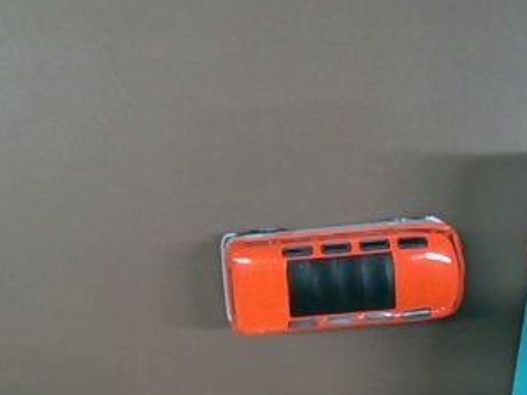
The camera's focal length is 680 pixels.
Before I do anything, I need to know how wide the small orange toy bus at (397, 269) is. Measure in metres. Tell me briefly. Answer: The width across the small orange toy bus at (397, 269) works out to 0.048 m.
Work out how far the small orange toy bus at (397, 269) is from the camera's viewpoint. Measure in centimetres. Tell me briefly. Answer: The camera is separated from the small orange toy bus at (397, 269) by 32.0 cm.
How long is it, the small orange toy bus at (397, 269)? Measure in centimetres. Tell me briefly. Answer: Taking its longest dimension, the small orange toy bus at (397, 269) measures about 11.5 cm.
